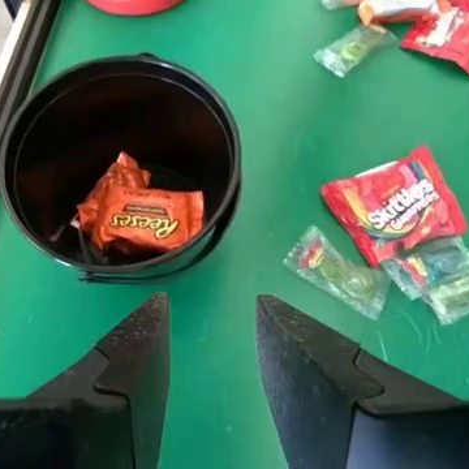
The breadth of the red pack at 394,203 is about 9 centimeters.
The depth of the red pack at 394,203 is 34 centimeters.
